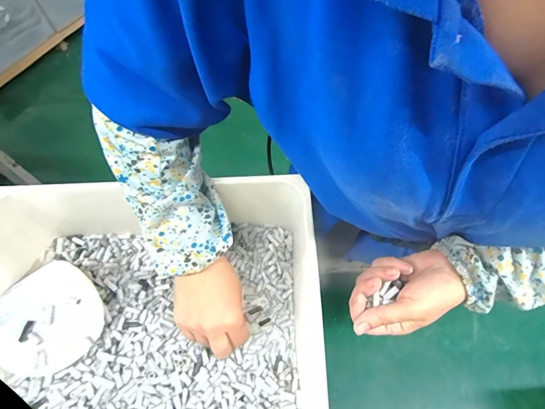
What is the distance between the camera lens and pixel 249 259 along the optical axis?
0.429m

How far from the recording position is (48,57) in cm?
193.8

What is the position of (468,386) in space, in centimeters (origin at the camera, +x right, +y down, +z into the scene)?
(23.1, 21.4, 35.2)

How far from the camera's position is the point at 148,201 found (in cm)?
30.4

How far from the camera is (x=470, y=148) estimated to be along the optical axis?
17.4cm

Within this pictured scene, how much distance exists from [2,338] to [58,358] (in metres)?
0.061

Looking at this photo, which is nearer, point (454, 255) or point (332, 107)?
point (332, 107)

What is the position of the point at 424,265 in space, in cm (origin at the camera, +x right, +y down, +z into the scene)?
(14.6, 5.8, 29.1)

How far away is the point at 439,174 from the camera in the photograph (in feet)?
0.631

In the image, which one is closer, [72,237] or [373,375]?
[373,375]

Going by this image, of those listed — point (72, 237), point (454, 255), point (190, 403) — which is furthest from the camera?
point (72, 237)

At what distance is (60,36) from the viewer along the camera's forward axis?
198.9cm

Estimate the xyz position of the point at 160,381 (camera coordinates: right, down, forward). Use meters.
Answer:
(-0.121, 0.196, 0.369)

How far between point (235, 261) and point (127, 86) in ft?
0.792

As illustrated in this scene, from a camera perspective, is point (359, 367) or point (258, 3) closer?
point (258, 3)

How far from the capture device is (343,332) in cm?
39.8

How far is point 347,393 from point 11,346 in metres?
0.363

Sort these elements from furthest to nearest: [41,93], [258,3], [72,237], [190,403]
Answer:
[41,93] → [72,237] → [190,403] → [258,3]

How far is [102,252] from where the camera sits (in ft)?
1.441

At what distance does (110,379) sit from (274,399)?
17.6 centimetres

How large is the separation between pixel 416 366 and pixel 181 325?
27.9cm

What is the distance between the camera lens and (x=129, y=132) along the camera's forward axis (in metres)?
0.289

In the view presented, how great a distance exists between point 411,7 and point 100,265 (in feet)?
1.442
